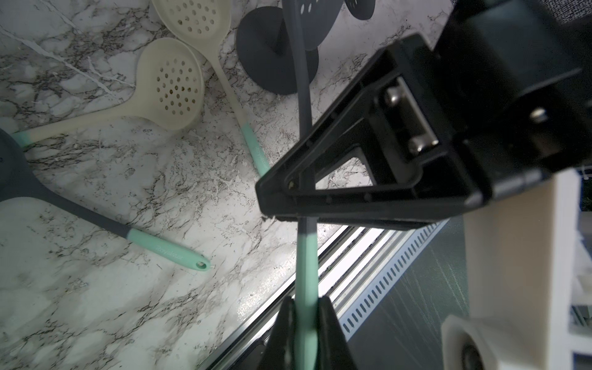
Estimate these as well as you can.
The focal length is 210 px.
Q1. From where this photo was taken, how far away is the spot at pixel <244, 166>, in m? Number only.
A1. 0.318

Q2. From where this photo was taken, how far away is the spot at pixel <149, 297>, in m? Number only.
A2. 0.272

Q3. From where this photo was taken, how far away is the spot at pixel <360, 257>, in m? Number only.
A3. 0.380

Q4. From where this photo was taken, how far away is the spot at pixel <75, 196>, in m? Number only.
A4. 0.252

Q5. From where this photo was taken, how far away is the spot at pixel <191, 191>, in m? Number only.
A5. 0.294

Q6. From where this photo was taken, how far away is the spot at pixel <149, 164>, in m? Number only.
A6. 0.279

